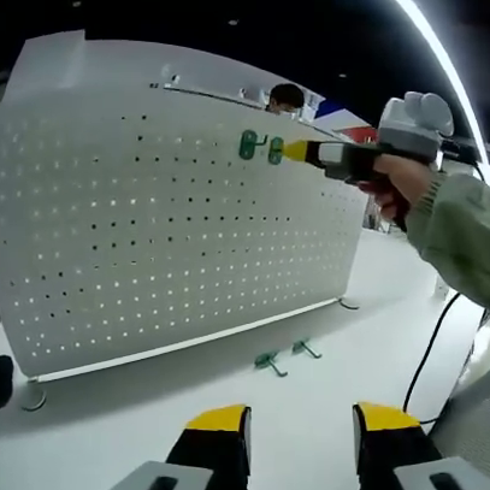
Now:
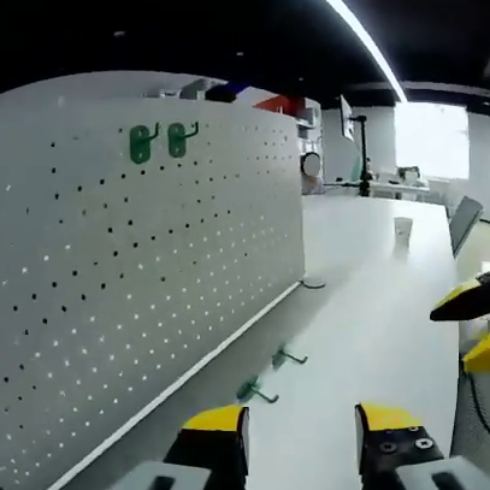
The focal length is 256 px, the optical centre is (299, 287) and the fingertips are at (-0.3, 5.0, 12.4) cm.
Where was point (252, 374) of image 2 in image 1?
[273, 350]
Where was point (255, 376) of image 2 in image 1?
[275, 352]
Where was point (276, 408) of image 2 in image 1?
[284, 382]
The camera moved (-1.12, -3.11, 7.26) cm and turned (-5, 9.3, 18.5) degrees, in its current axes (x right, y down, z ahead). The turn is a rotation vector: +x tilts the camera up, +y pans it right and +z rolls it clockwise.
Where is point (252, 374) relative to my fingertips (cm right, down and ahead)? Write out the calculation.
Match in image 1: (273, 350)
Lens distortion: too large to triangulate
Depth by eye ≈ 33.8 cm
Right of the camera ≈ -6.5 cm
Down from the camera ≈ 12.2 cm
From the fingertips = (right, down, depth) − fingertips = (-6.5, 12.2, 33.8) − (-0.3, 5.0, 12.4) = (-6.2, 7.2, 21.4) cm
Between the fingers? no
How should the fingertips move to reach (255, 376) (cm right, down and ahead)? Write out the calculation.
Match in image 1: (275, 352)
Lens distortion: too large to triangulate
Depth by eye ≈ 32.2 cm
Right of the camera ≈ -5.8 cm
Down from the camera ≈ 11.8 cm
From the fingertips = (right, down, depth) − fingertips = (-5.8, 11.8, 32.2) − (-0.3, 5.0, 12.4) = (-5.5, 6.8, 19.8) cm
Between the fingers? no
